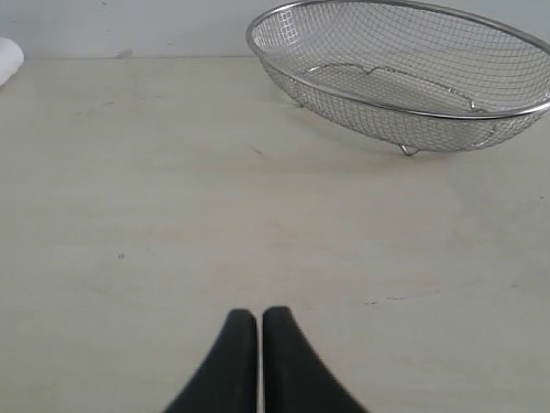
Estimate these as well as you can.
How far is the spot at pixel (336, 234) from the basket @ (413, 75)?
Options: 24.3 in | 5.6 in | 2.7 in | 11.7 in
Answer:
11.7 in
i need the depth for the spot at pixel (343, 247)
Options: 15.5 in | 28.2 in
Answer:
15.5 in
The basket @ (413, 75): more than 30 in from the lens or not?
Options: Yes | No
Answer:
No
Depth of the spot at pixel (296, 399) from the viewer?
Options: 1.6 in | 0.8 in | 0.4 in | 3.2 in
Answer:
3.2 in
